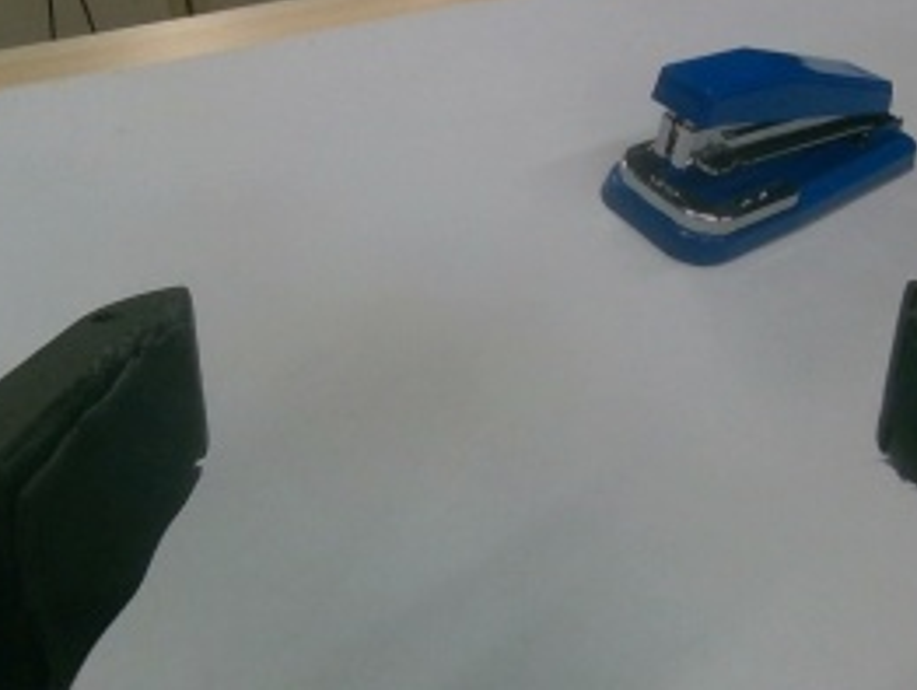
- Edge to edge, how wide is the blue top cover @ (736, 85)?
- roughly 0.023 m
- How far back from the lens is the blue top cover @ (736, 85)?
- roughly 0.242 m
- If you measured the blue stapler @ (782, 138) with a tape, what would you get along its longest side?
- roughly 0.113 m
